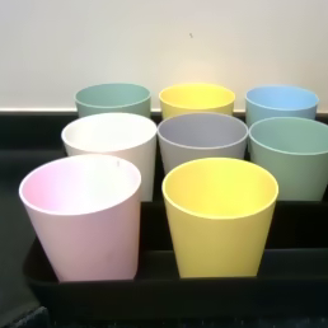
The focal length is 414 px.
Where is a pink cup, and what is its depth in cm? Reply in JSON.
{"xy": [81, 215], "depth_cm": 24.2}
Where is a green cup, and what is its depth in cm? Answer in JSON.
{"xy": [294, 157], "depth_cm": 33.4}
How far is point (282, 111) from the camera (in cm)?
40.6
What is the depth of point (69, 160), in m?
0.29
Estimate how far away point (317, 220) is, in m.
0.35
